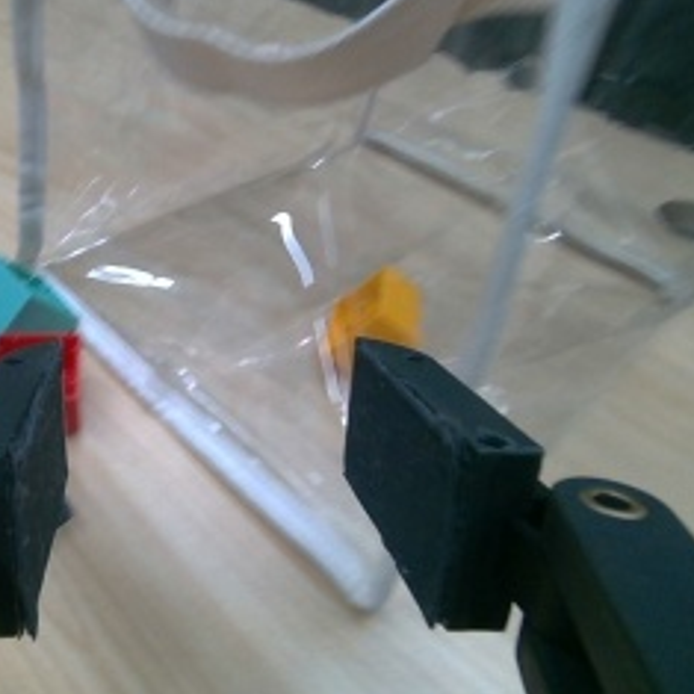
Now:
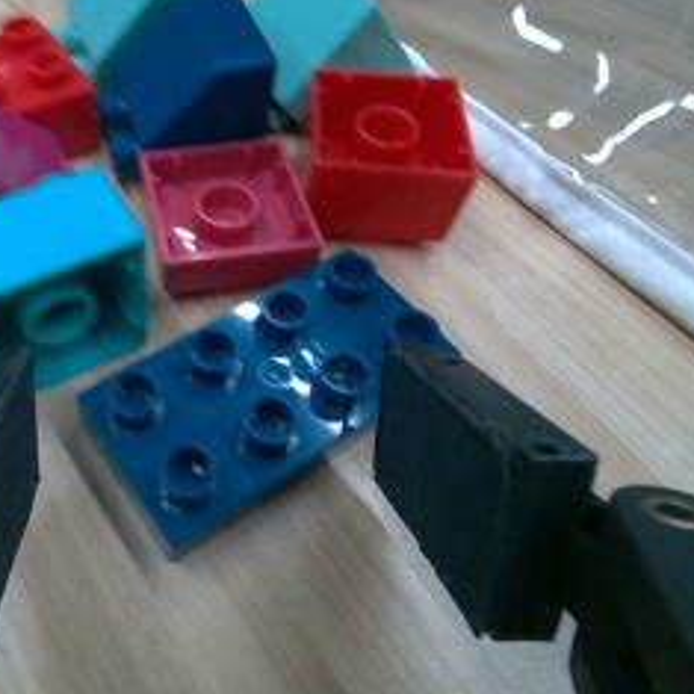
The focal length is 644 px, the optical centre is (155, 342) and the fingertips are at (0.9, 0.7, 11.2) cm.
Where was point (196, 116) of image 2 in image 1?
out of view
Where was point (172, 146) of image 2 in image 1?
out of view
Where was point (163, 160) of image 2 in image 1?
out of view
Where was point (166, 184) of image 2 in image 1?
out of view
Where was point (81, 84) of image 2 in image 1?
out of view
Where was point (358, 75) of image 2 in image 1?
[22, 337]
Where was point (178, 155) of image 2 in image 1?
out of view
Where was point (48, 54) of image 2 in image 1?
out of view
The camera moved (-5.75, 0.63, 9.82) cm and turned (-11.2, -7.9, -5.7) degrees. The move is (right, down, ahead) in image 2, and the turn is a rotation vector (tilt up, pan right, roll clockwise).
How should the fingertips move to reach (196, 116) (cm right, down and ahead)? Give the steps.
Same point in image 1: out of view, so can't triangulate
Depth ≈ 13.5 cm
Right of the camera = (x − centre x) × depth / focal length = (196 − 155) × 13.5 / 644 = 0.9 cm
Down from the camera = (y − centre y) × depth / focal length = (116 − 342) × 13.5 / 644 = -4.7 cm
Offset = (right, down, depth) − fingertips = (0.9, -4.7, 13.5) − (0.9, 0.7, 11.2) = (0.0, -5.4, 2.3) cm
Would closing now pinch that exact spot? no
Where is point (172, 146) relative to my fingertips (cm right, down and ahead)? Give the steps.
Same point in image 1: out of view, so can't triangulate
Depth ≈ 14.0 cm
Right of the camera = (x − centre x) × depth / focal length = (172 − 155) × 14.0 / 644 = 0.4 cm
Down from the camera = (y − centre y) × depth / focal length = (146 − 342) × 14.0 / 644 = -4.3 cm
Offset = (right, down, depth) − fingertips = (0.4, -4.3, 14.0) − (0.9, 0.7, 11.2) = (-0.5, -5.0, 2.8) cm
Would closing now pinch that exact spot? no
